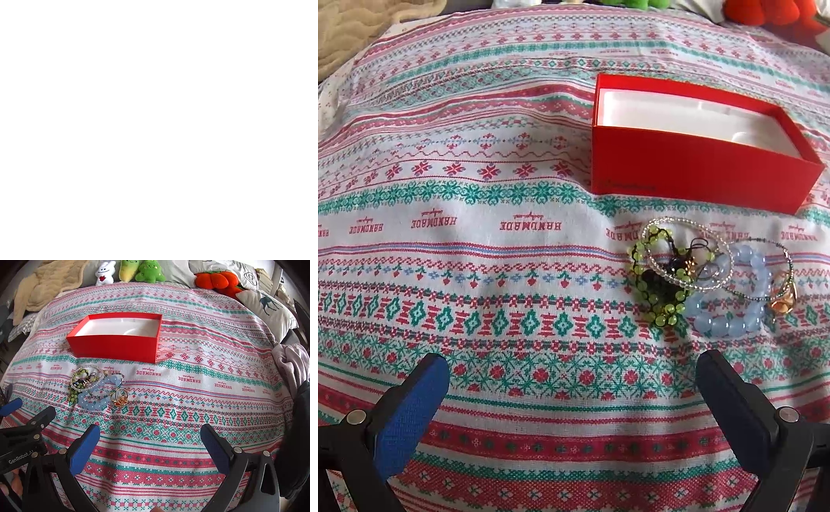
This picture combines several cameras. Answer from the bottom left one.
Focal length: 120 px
dist the patterned cloth @ column 174, row 454 to the open red box @ column 116, row 345 (meters): 0.189
distance camera to point column 183, row 420 (meters): 0.165
farther from viewpoint the patterned cloth @ column 174, row 454 vs the open red box @ column 116, row 345: open red box
point column 60, row 336 z-depth (meters): 0.235
point column 122, row 467/point column 234, row 449 farther from lens: point column 122, row 467
distance camera to point column 177, row 438 (meters): 0.146
